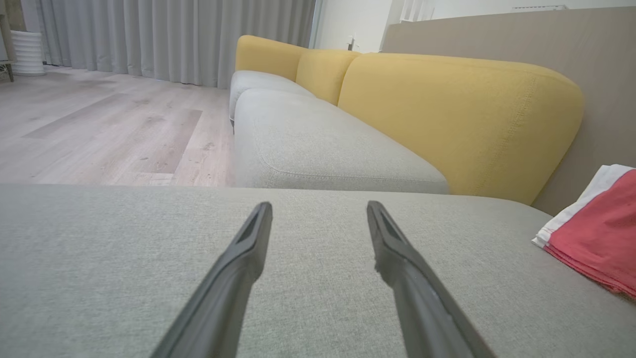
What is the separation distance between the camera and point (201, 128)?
1.64 metres

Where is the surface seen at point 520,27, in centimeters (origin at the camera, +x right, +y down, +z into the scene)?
(73.3, -58.5, 83.4)

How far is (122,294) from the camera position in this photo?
161 mm

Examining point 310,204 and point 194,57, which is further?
point 194,57

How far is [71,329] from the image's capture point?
135 millimetres

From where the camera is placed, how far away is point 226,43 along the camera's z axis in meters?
2.97

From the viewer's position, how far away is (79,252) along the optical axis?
0.18 m

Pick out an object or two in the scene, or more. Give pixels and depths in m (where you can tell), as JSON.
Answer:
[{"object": "yellow backrest", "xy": [447, 114], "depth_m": 0.771}, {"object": "garment", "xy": [596, 233]}]

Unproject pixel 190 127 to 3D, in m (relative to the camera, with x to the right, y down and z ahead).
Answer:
(-0.849, -0.412, 1.606)

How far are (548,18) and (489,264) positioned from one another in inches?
38.86

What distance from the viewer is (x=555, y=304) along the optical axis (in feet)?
0.76

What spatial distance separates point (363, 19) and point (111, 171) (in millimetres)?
1996

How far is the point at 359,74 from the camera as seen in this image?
133.1cm

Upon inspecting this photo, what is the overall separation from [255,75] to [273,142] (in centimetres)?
158.1

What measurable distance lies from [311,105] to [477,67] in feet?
2.06

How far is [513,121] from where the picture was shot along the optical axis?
1.982 ft

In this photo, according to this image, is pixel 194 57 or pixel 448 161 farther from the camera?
pixel 194 57

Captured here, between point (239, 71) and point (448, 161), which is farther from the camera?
point (239, 71)
